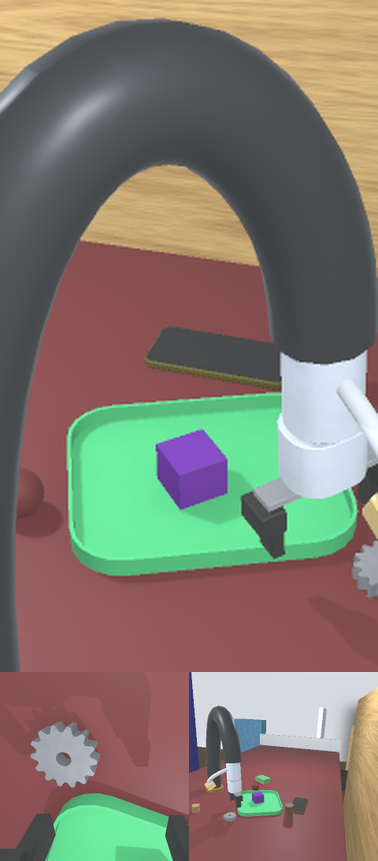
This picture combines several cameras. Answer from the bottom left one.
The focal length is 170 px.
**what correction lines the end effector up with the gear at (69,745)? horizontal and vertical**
1.2 inches left / 1.8 inches up

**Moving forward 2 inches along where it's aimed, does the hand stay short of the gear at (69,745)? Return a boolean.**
false

